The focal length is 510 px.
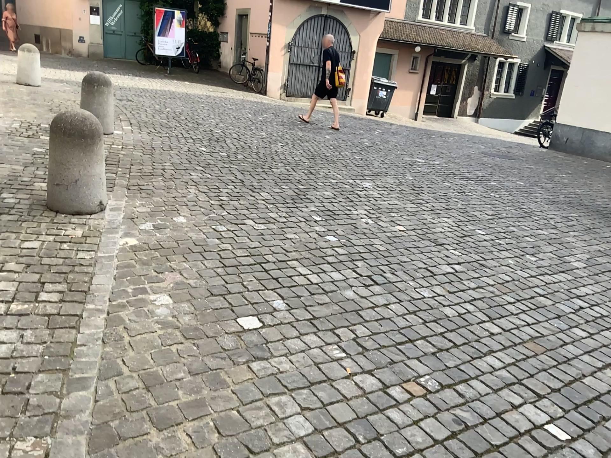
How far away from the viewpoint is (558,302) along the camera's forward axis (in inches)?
135

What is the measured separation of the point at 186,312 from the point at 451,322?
4.85ft

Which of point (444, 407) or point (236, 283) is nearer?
point (444, 407)

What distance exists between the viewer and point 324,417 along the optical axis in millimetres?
1938

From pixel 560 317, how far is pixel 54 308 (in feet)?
9.60

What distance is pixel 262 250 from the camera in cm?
343

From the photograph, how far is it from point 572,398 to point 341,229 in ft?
7.09

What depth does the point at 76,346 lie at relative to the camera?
6.97 ft

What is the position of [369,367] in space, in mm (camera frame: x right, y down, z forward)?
(316, 629, 2314)

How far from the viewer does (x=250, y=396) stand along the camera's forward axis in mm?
1980

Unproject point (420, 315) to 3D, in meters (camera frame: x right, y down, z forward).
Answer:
(0.68, 0.49, 2.91)

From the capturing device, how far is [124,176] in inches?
181

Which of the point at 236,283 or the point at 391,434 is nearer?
the point at 391,434

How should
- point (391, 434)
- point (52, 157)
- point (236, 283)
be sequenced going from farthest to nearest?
point (52, 157)
point (236, 283)
point (391, 434)

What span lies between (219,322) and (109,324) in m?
0.50

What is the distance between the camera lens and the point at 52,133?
343 centimetres

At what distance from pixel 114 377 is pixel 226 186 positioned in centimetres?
298

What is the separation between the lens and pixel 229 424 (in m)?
1.81

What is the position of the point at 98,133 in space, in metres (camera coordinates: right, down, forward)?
(-1.39, -0.66, 3.49)

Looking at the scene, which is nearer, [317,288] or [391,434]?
[391,434]

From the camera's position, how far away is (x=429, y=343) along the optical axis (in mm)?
2617

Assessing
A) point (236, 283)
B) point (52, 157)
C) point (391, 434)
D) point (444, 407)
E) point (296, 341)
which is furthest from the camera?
point (52, 157)

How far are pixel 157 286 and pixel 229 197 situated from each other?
184 cm
